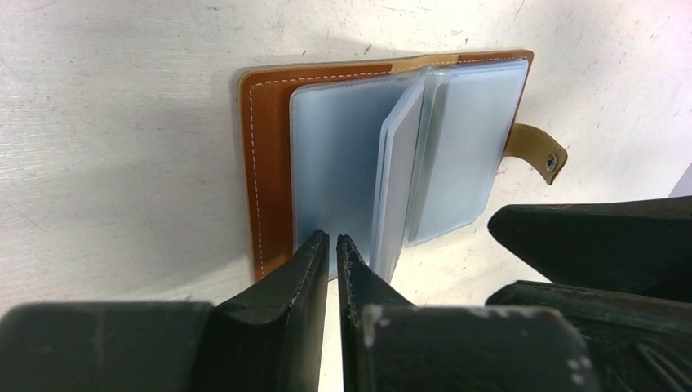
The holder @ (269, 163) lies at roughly 0.130 m from the camera.
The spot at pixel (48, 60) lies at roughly 0.085 m from the camera.
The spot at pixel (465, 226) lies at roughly 0.243 m from the camera.
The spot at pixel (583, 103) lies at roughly 0.249 m from the camera.
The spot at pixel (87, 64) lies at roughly 0.090 m from the camera.
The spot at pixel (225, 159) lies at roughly 0.123 m from the camera.
